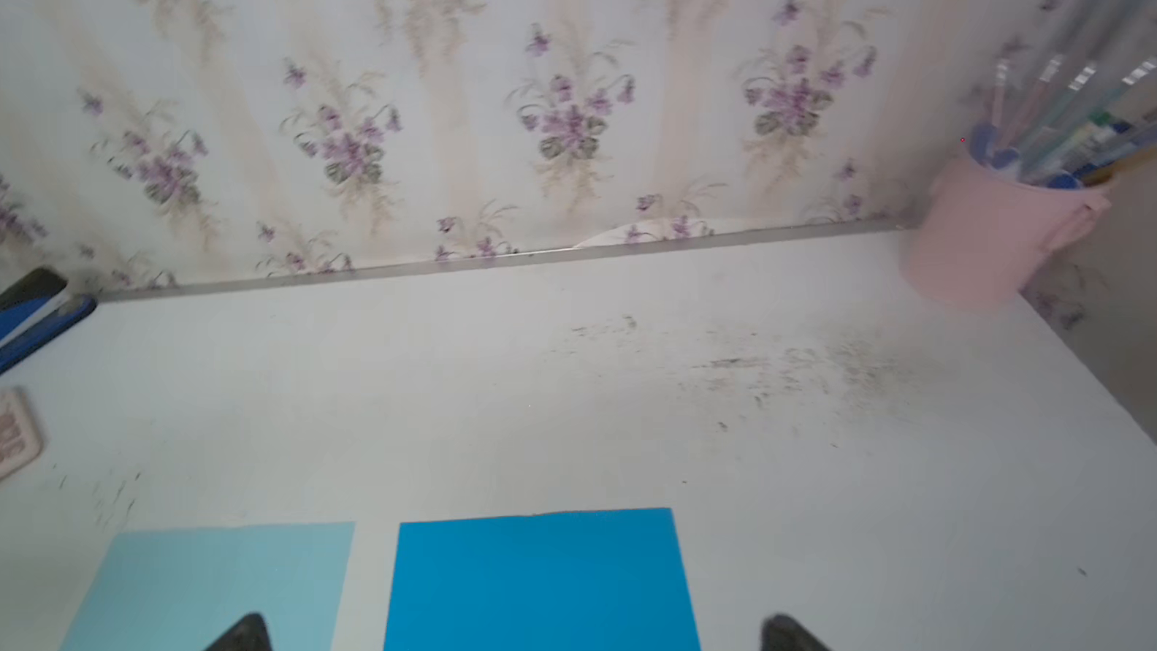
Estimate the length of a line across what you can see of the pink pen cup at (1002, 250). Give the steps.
True span: about 11.1 cm
Edges: (991, 309), (1016, 182)
Span in pixels = sqrt((1016 - 991)^2 + (309 - 182)^2) = 129 px
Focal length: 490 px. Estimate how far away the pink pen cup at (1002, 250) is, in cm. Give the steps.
Distance from the camera = focal length * true span / span in pixels = 490 * 11.1 / 129 = 42.2 cm
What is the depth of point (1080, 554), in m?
0.322
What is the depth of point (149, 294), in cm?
62.7
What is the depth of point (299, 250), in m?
0.623
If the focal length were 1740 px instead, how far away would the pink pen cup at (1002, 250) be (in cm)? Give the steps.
Distance from the camera = focal length * true span / span in pixels = 1740 * 11.1 / 129 = 149.7 cm
